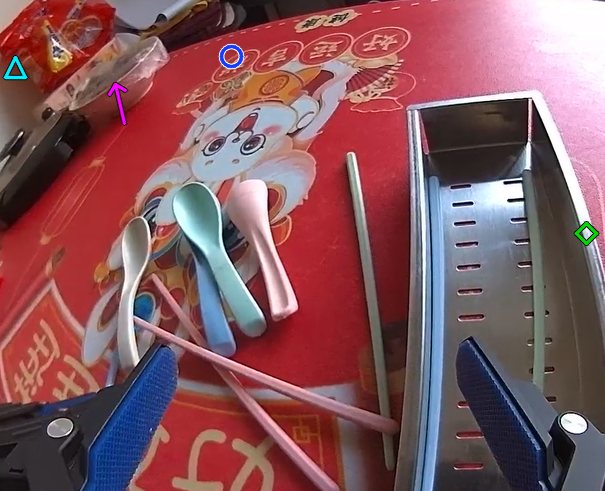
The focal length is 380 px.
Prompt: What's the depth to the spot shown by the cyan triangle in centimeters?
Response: approximately 64.4 cm

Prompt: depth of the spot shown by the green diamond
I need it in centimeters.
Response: approximately 14.8 cm

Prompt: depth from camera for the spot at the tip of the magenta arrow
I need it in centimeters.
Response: approximately 50.9 cm

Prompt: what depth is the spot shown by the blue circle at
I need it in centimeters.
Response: approximately 53.3 cm

